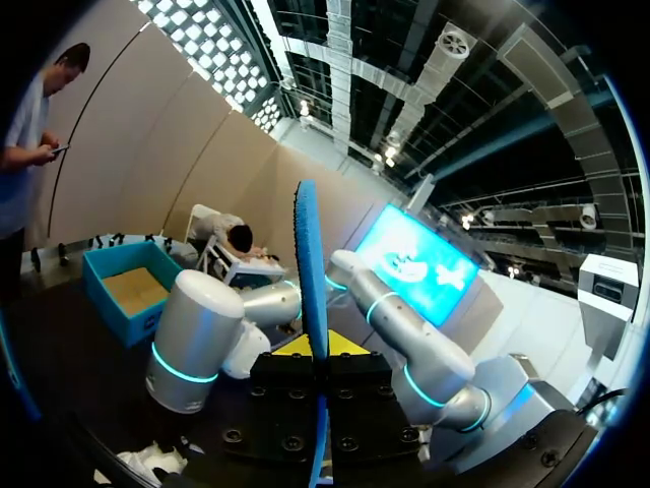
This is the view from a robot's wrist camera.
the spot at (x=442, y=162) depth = 615.8cm
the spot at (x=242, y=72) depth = 493.5cm
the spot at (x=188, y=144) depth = 172.2cm
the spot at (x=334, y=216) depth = 232.3cm
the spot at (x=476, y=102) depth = 312.3cm
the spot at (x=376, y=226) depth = 187.6cm
